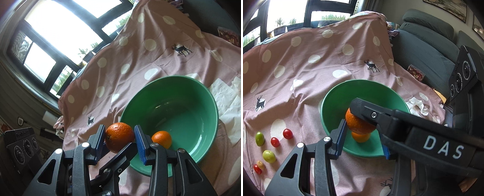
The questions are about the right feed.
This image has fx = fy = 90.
Taking depth into account, the spot at pixel 306,34 and the green bowl at 333,102 are 49.0 centimetres apart.
The distance from the camera to the pink spotted cloth at 310,90 is 27.7 centimetres.
From the viewpoint of this photo, the green bowl at 333,102 is 22.2 centimetres away.
Taking depth into account, the pink spotted cloth at 310,90 and the dark woven sofa at 423,45 are 81.4 centimetres apart.
When the dark woven sofa at 423,45 and the spot at pixel 345,98 are compared by distance to the camera, the closer is the spot at pixel 345,98.
The estimated distance from the spot at pixel 334,42 to the spot at pixel 417,31 is 73.4 centimetres.
The image puts the spot at pixel 311,155 at a depth of 6.1 centimetres.
Measured from the camera, the spot at pixel 306,60 is 37.4 centimetres away.
